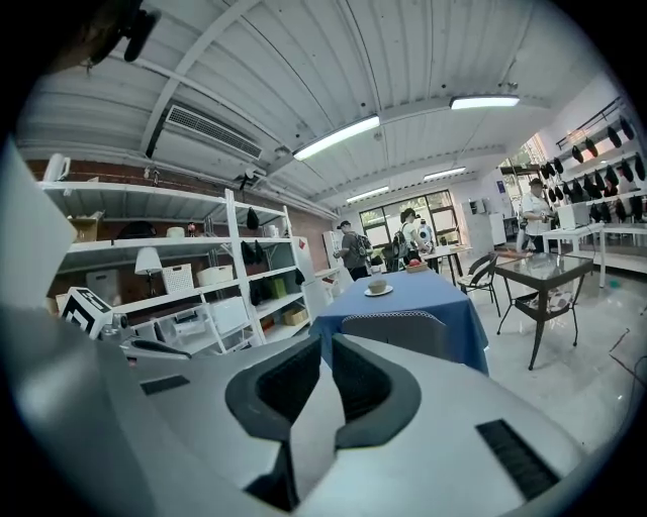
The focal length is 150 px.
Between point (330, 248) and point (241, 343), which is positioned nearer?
point (241, 343)

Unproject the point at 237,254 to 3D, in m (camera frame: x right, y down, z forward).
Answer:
(-0.912, -0.043, 1.434)

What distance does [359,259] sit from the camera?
9.636 ft

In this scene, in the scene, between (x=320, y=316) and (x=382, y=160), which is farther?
(x=382, y=160)

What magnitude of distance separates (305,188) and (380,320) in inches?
152.11

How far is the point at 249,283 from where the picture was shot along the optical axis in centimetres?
150.8

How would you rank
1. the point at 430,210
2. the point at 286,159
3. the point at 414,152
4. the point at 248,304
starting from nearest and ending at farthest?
1. the point at 248,304
2. the point at 286,159
3. the point at 414,152
4. the point at 430,210

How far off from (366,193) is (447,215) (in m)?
3.191

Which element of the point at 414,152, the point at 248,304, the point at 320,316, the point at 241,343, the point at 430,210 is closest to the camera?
the point at 320,316

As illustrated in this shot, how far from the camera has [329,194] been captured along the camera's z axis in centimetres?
405.9

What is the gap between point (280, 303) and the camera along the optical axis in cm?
187.7

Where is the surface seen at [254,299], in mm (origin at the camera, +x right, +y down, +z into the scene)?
(-741, 417, 1464)

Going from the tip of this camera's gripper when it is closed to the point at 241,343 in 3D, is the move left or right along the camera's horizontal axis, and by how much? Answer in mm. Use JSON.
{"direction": "left", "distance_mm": 779}

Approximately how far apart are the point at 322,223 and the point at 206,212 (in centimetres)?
401.7

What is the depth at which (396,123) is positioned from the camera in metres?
1.890

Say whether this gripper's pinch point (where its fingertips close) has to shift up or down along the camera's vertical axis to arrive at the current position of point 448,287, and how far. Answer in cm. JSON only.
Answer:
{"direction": "down", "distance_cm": 7.4}

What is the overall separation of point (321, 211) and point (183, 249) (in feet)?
12.677

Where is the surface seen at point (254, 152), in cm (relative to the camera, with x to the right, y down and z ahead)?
(-97.9, -145.1, 172.1)

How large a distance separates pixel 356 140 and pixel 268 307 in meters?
3.006

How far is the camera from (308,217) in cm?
437.6

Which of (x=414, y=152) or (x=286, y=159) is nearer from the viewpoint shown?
(x=286, y=159)

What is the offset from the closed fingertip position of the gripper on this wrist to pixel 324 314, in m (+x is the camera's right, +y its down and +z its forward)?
(-0.002, 0.201, 0.568)

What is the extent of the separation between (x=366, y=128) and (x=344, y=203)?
12.412 ft

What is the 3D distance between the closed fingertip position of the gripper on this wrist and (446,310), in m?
0.550

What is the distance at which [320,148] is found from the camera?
1.820 metres

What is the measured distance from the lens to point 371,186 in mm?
4429

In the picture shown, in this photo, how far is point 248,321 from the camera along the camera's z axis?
53.80 inches
